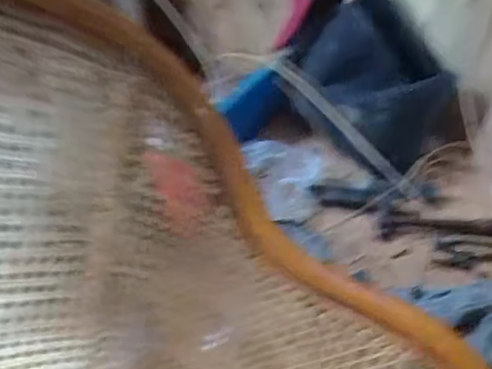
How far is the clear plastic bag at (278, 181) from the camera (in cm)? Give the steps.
Endpoints: (281, 141), (281, 221)
Real size: about 10.7 cm
Size in pixels = 221 - 141 = 80 px
Focal length: about 520 px
Depth = focal length * real size / size in pixels = 520 * 10.7 / 80 = 69.5 cm
